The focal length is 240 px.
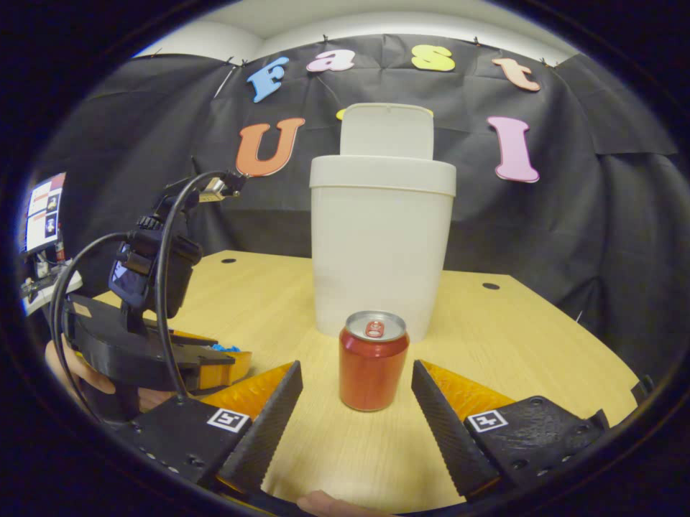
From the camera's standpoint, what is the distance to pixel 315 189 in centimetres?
29.1

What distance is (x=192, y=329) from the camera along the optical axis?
12.94 inches

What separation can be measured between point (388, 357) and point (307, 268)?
0.561 m

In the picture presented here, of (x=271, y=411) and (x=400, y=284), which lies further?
(x=400, y=284)

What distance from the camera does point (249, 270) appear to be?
677 millimetres

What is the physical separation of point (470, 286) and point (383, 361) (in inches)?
21.13

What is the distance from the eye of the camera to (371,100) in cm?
67.9

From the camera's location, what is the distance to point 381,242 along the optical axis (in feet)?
0.960

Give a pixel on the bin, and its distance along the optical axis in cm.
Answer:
[381, 245], 29.4 cm

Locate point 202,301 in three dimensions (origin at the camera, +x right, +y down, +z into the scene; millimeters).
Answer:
(-327, 106, 440)

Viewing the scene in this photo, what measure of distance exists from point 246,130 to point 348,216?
91.8cm

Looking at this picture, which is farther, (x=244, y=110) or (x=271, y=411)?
(x=244, y=110)

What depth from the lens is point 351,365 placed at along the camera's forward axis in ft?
0.590

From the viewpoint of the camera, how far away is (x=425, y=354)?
0.998ft

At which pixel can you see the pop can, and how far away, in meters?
[373,359], 0.170 meters

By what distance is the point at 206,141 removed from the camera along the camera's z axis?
83.2cm

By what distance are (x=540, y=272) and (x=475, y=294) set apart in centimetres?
39.9

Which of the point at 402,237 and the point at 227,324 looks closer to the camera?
the point at 402,237

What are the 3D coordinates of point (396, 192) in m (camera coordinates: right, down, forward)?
(0.062, -0.093, 0.266)
